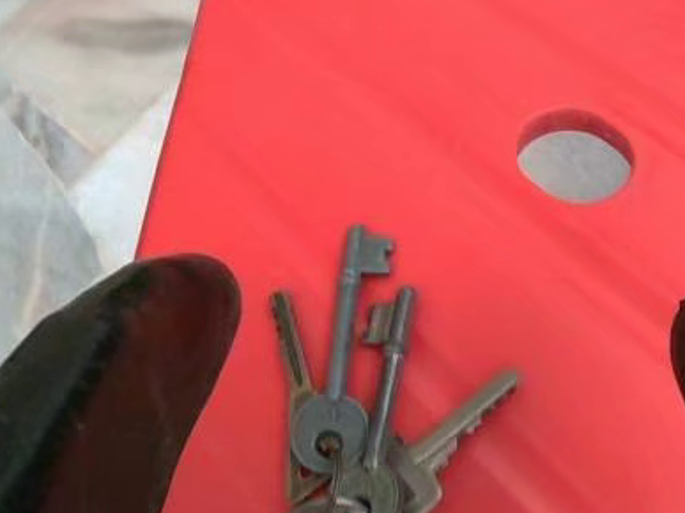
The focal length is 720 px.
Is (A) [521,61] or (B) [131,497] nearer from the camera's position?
(B) [131,497]

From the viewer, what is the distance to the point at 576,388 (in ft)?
0.54

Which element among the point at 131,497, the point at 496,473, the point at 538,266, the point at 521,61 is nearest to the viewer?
the point at 131,497

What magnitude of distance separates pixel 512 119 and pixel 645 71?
4.1 centimetres

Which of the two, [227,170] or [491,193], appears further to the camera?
[227,170]

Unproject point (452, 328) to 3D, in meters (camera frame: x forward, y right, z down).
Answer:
(0.180, 0.028, 0.018)

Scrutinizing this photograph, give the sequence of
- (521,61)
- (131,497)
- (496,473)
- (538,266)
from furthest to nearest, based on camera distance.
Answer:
(521,61)
(538,266)
(496,473)
(131,497)

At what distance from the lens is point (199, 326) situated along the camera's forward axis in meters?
0.09

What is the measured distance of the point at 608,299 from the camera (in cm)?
17.2

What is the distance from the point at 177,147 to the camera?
235 millimetres

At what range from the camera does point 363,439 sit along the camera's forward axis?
0.557 ft

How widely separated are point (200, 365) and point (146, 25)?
3.009 feet

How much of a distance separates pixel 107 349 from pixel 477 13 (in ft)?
0.63

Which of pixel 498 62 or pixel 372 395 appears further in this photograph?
pixel 498 62

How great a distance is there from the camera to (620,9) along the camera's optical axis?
0.21 meters

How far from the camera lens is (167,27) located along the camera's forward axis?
3.004ft

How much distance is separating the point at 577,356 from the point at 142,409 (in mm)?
121

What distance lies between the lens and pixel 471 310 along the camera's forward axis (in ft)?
0.59

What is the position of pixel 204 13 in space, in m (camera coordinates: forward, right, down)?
(0.263, -0.050, -0.089)

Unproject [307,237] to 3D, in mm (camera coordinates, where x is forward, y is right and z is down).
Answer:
(205, -10, -5)

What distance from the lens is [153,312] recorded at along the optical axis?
81 mm

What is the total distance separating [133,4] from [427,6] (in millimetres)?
815
